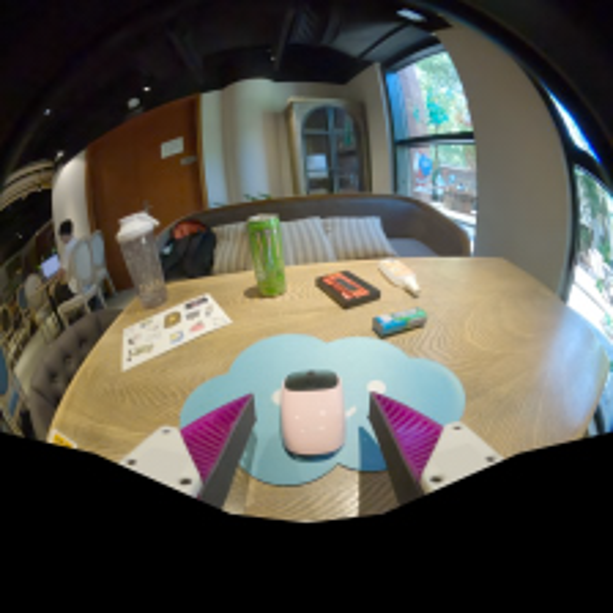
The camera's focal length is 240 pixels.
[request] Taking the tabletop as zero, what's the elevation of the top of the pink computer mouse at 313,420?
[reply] It reaches 0.043m.
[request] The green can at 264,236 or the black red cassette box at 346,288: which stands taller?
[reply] It's the green can.
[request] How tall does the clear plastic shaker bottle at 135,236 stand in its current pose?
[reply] It stands 0.200m high.
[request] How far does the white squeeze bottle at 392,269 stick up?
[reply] I'd say 0.021m.
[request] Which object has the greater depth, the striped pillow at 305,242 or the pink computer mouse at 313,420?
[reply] The striped pillow, by depth.
